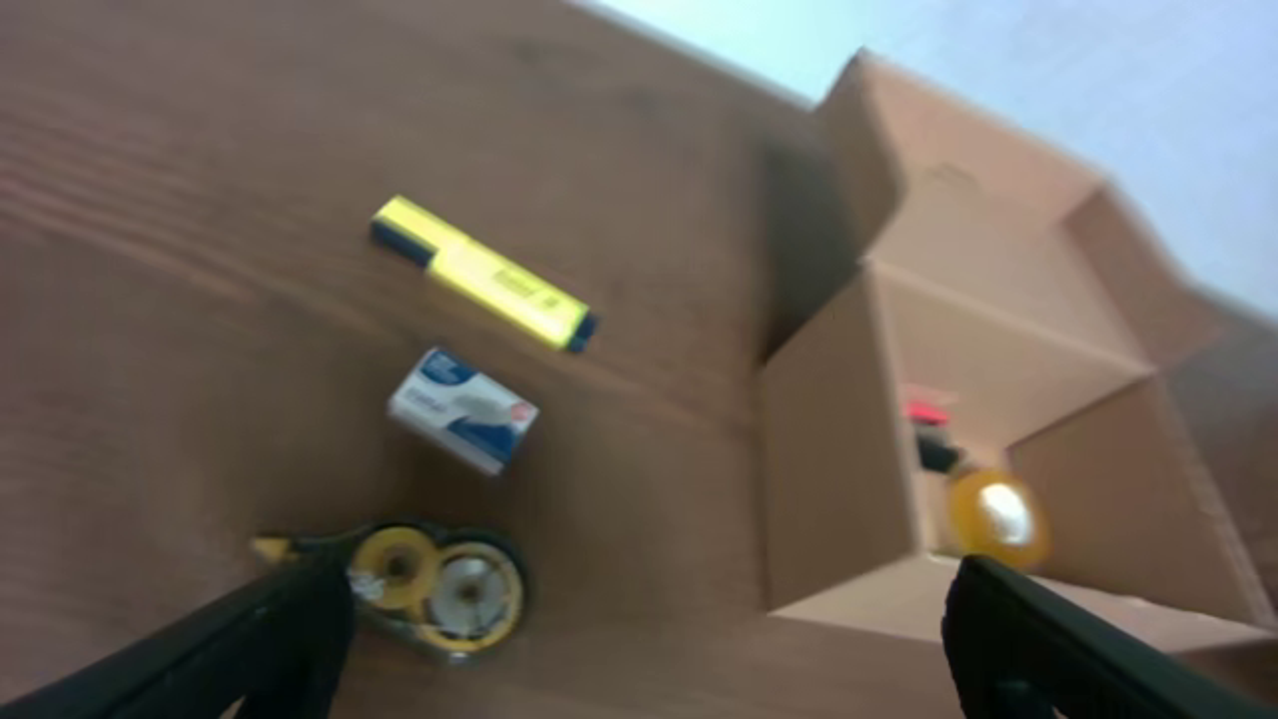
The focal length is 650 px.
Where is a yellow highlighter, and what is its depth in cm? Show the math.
Position in the image: (410, 230)
Edges: (378, 213), (588, 337)
Apparent span = √((588 - 378)² + (337 - 213)²) = 244 px
Physical span ≈ 11.4 cm
Distance = focal length · physical span / apparent span = 650 · 11.4 / 244 = 30.4 cm
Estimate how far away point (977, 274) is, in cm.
33.5
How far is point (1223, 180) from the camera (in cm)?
61.8
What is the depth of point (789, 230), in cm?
45.7
